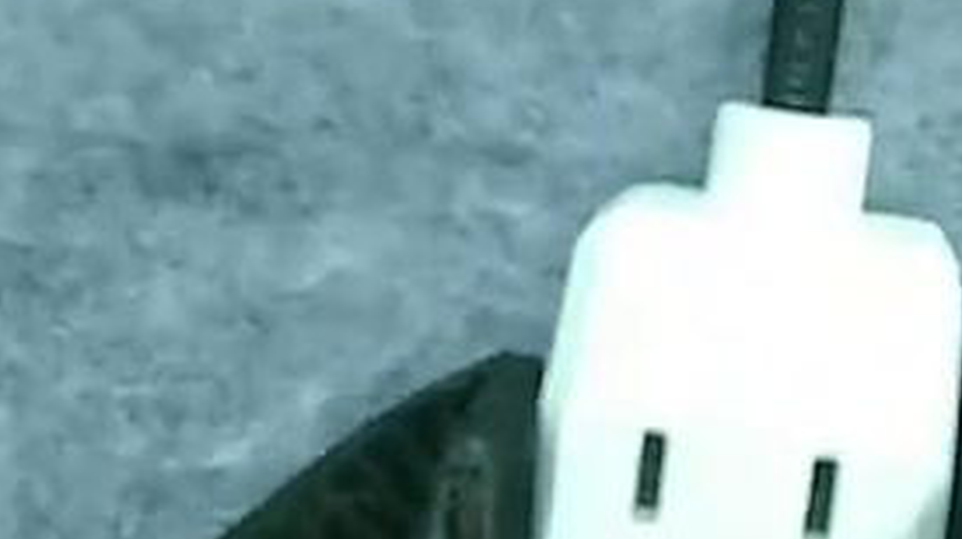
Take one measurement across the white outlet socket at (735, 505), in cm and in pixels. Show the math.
Physical size ~ 3.0 cm
Edge pixels: (540, 479), (942, 533)
Size in the image = sqrt((942 - 540)**2 + (533 - 479)**2) = 406 px
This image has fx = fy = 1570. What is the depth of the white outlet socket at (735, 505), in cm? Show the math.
Distance from the camera = focal length * physical size / size in the image = 1570 * 3.0 / 406 = 11.6 cm
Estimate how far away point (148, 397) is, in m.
0.13
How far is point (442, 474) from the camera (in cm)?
10.9
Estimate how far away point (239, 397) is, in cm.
13.2
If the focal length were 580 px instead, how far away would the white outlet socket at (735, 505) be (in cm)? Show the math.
Distance from the camera = focal length * physical size / size in the image = 580 * 3.0 / 406 = 4.3 cm
